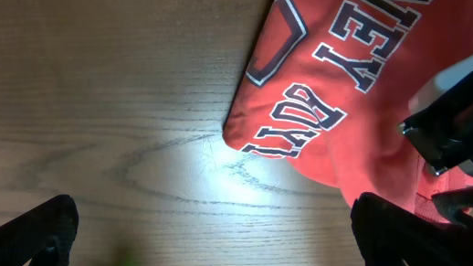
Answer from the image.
In my own camera frame, to point at the red fabric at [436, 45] I have to go up.
The z-distance from the camera to the red fabric is nineteen centimetres.
With respect to the fingers, the red fabric is located on the right.
